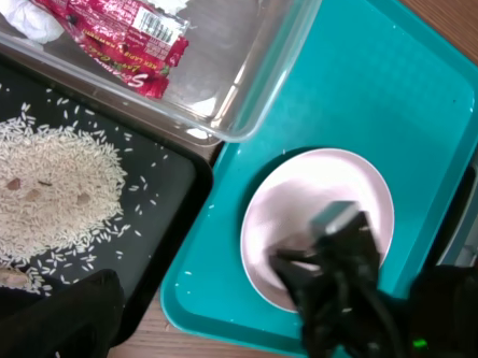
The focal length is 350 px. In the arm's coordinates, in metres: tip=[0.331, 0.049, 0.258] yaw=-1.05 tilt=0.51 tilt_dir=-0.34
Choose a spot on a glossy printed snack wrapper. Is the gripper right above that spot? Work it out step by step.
Glossy printed snack wrapper: pixel (132, 40)
Going straight down, the gripper lands at: (183, 166)
Offset right in the image ≈ -0.039 m
Offset up in the image ≈ 0.107 m
Image right, in the arm's axes = (cos(yaw), sin(yaw)) = (cos(-1.05), sin(-1.05)) = (0.498, -0.867)
Image up, in the arm's axes = (-sin(yaw), cos(yaw)) = (0.867, 0.498)
Move = offset right × image right + offset up × image up = -0.039 × (0.498, -0.867) + 0.107 × (0.867, 0.498) = (0.073, 0.087) m
New position = tip + move = (0.331, 0.049) + (0.073, 0.087) = (0.404, 0.136) m
Distance to move = √(0.073² + 0.087²) = 0.114 m
Lined up (within 0.02 m)? 0.114 ≥ 0.02, so no
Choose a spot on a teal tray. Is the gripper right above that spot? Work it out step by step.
Teal tray: pixel (383, 98)
Going straight down, the gripper lands at: (183, 166)
Offset right in the image ≈ 0.228 m
Offset up in the image ≈ 0.071 m
Image right, in the arm's axes = (cos(yaw), sin(yaw)) = (cos(-1.05), sin(-1.05)) = (0.498, -0.867)
Image up, in the arm's axes = (-sin(yaw), cos(yaw)) = (0.867, 0.498)
Move = offset right × image right + offset up × image up = 0.228 × (0.498, -0.867) + 0.071 × (0.867, 0.498) = (0.175, -0.162) m
New position = tip + move = (0.331, 0.049) + (0.175, -0.162) = (0.506, -0.113) m
Distance to move = √(0.175² + (-0.162)²) = 0.238 m
Lined up (within 0.02 m)? 0.238 ≥ 0.02, so no
